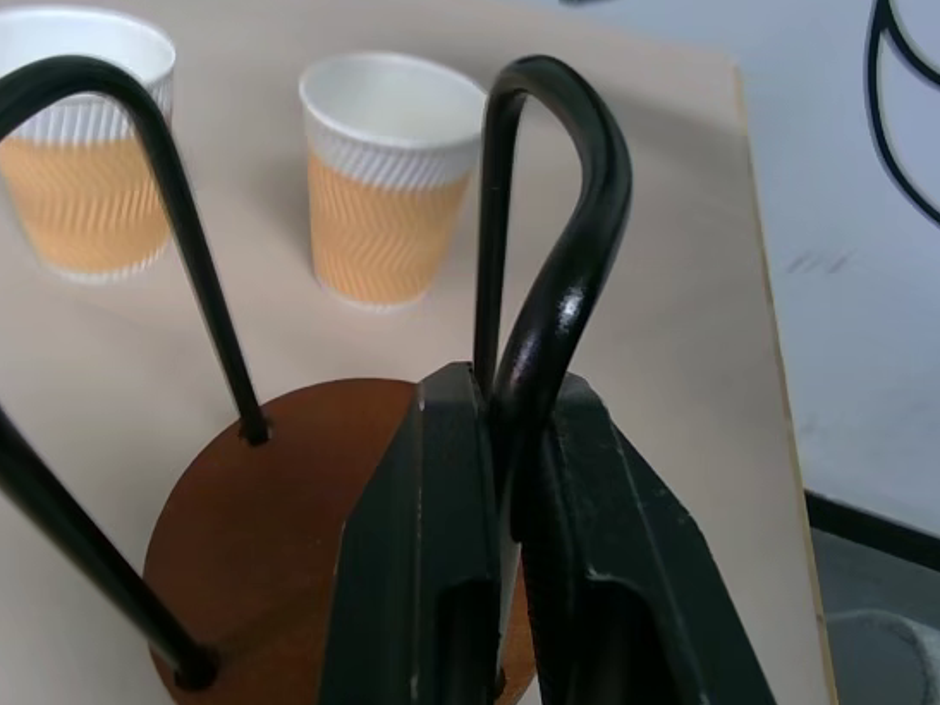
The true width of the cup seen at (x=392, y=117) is 0.06 m.
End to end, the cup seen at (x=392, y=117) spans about 0.10 m.
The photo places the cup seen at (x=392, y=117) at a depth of 0.28 m.
